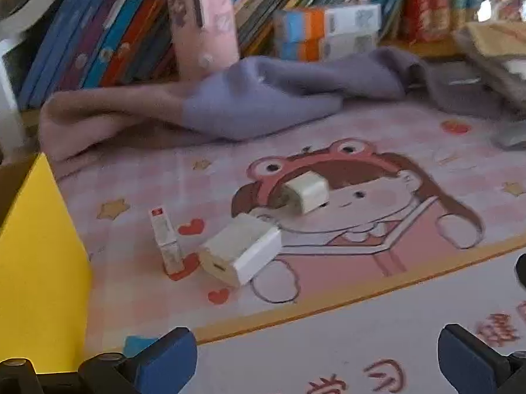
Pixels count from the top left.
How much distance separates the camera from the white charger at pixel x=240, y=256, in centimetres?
30.6 cm

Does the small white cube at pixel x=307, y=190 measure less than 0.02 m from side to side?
no

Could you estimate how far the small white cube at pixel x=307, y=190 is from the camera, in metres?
0.372 m

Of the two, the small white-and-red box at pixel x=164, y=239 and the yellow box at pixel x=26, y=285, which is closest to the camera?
the yellow box

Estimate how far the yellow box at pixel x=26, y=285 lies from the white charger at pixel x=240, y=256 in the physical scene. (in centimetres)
15.0 cm

